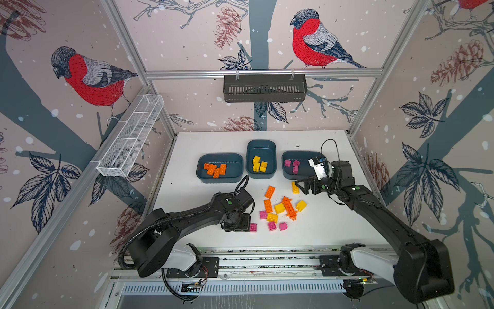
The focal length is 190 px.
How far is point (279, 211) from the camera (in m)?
0.879
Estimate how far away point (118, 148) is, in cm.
76.6
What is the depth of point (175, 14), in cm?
79.2
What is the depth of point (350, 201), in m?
0.600
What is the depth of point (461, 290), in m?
0.617
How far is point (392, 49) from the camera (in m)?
0.879
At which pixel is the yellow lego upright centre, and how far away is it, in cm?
(264, 165), 105.4 cm
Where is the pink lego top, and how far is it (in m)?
(296, 163), 1.065 m
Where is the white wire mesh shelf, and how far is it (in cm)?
(130, 132), 81.2 cm
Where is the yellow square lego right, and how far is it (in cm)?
(300, 205), 89.7 cm
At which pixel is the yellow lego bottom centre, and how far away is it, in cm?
(271, 217), 87.2 cm
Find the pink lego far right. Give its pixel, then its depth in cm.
(283, 226), 84.0 cm
